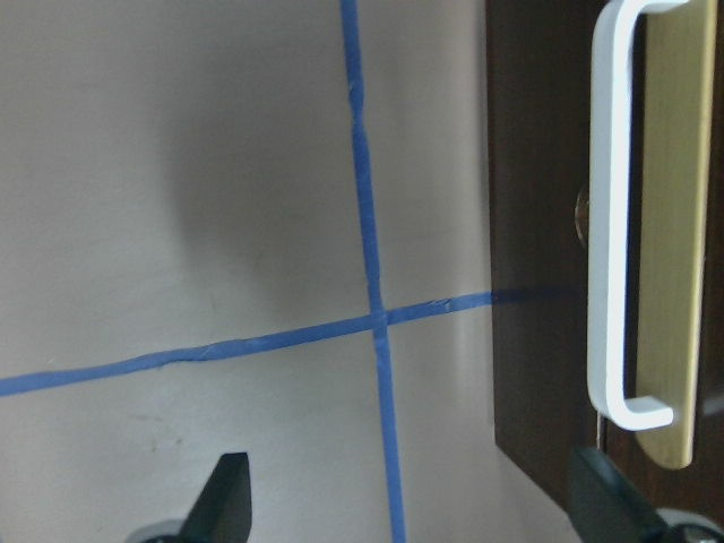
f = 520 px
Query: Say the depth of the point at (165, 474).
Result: The point at (165, 474) is at a depth of 32.5 cm.
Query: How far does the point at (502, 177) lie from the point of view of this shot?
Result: The point at (502, 177) appears at a camera distance of 33.0 cm.
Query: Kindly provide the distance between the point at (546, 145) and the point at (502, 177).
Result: From the point at (546, 145) to the point at (502, 177) it is 5.3 cm.
